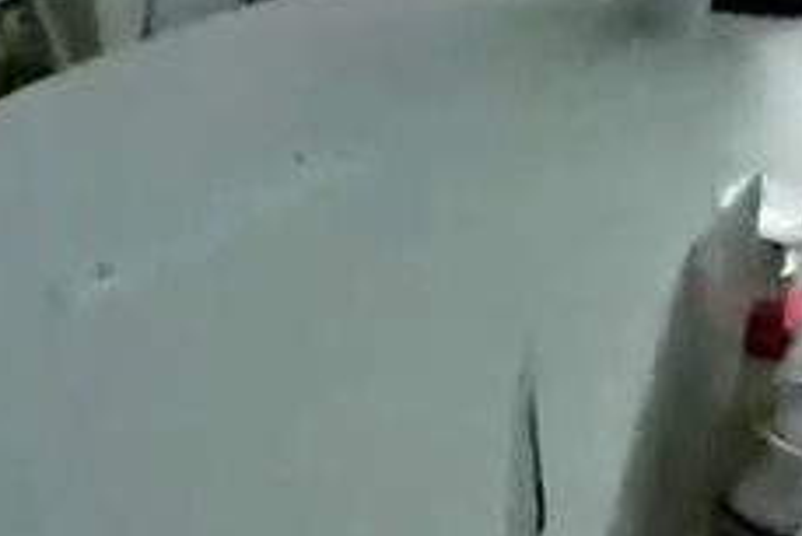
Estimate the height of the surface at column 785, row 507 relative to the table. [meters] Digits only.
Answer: 0.093
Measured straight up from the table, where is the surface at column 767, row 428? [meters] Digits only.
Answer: 0.116
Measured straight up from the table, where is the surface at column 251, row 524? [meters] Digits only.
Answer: 0.000
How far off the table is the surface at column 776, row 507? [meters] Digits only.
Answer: 0.092
